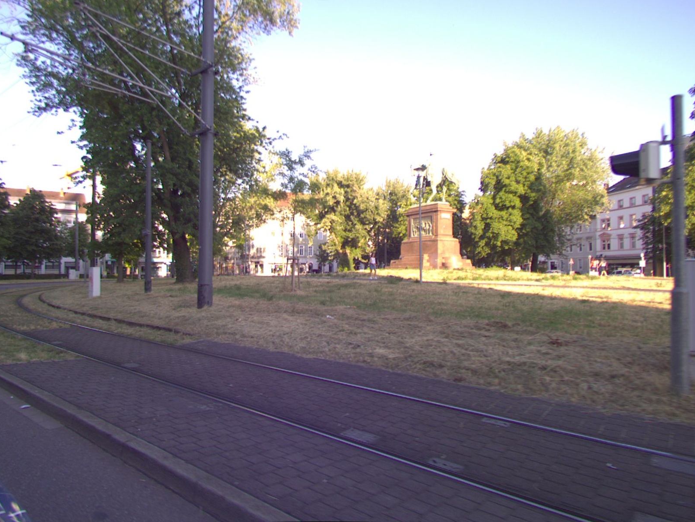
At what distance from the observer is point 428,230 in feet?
128

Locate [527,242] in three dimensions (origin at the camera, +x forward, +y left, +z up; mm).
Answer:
(50351, -20329, 2075)

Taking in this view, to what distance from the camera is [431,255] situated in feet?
125

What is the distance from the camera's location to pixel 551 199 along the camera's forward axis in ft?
183

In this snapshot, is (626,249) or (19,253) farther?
(626,249)

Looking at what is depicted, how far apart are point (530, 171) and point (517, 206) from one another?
407cm

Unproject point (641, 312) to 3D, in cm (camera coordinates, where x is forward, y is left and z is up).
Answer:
(1020, -667, -114)

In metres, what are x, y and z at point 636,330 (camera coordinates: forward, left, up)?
(8.39, -5.39, -1.26)

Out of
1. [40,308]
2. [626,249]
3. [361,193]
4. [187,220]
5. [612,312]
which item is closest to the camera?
[612,312]

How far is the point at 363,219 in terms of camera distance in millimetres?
70233

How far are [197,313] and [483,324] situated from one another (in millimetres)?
7046

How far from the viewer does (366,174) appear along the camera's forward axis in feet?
255

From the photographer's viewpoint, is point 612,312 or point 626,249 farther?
point 626,249

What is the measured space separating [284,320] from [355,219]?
62855 millimetres

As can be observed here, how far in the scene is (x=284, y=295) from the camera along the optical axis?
54.7 ft

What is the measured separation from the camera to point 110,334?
9962mm

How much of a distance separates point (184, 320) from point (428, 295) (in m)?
9.49

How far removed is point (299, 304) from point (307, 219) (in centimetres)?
596

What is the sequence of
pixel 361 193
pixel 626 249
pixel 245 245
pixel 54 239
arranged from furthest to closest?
pixel 626 249
pixel 361 193
pixel 54 239
pixel 245 245

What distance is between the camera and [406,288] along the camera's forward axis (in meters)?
19.4

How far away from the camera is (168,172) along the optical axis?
22.8 meters

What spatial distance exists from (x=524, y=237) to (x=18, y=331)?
4955 centimetres

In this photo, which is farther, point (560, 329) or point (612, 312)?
point (612, 312)
